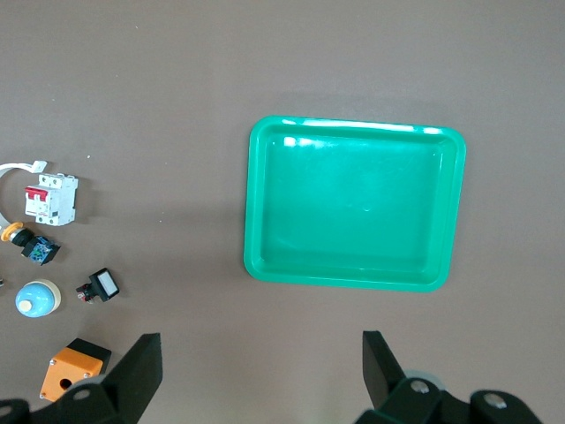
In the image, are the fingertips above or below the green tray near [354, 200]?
The fingertips appear below the green tray near [354, 200] in the image.
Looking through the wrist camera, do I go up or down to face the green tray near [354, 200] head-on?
Go up.
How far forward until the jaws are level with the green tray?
Roughly 0.402 m ahead of the tips.
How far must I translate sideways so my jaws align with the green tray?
I'd say 0.129 m right.
